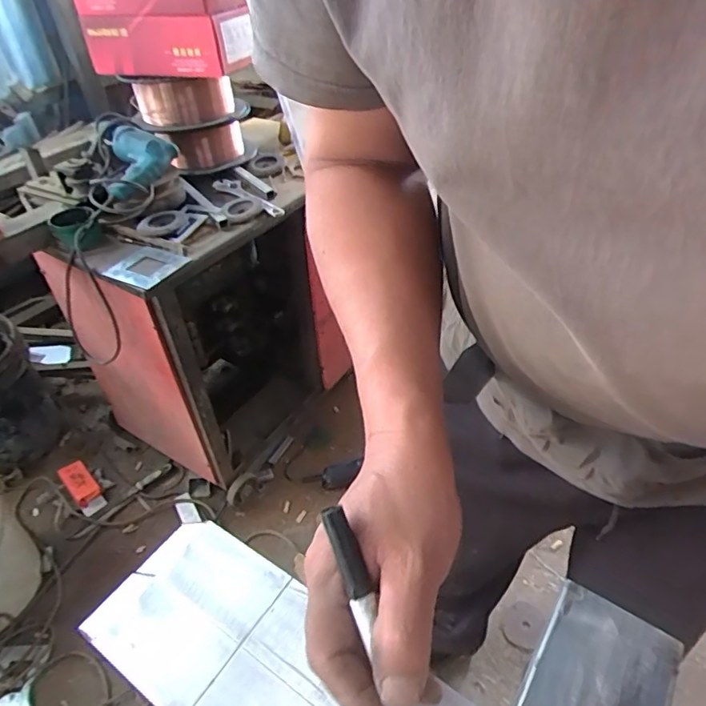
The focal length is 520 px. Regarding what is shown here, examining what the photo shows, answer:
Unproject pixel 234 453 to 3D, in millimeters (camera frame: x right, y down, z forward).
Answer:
(-325, 277, 1421)

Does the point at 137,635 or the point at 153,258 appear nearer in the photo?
the point at 137,635

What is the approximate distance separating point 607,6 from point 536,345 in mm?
175

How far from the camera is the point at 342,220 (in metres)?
0.356

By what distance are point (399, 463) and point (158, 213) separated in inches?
37.85

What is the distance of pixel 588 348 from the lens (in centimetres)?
25.8

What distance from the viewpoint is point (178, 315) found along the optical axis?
41.47 inches

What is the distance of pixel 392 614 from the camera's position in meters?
0.230

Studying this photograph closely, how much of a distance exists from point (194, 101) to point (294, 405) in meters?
0.877

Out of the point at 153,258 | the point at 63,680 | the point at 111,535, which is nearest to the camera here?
the point at 153,258

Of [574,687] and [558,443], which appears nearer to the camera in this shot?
[574,687]

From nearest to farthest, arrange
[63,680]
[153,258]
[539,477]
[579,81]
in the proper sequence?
1. [579,81]
2. [539,477]
3. [153,258]
4. [63,680]

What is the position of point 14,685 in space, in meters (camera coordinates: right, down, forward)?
(-0.723, 0.711, 1.102)

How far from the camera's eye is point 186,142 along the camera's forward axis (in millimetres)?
1303

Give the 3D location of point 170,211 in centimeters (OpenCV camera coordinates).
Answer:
(-37.9, -29.4, 107.3)

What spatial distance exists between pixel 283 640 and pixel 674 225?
0.306 m

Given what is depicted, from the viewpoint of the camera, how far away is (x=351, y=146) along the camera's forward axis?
37.2cm

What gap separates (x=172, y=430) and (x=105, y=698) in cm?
59.7

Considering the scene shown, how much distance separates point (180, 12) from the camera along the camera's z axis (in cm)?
106.7

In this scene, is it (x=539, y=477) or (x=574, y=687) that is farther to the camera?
(x=539, y=477)

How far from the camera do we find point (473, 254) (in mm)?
322

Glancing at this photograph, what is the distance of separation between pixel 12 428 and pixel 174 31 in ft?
3.829

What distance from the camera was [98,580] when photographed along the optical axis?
1.317 metres
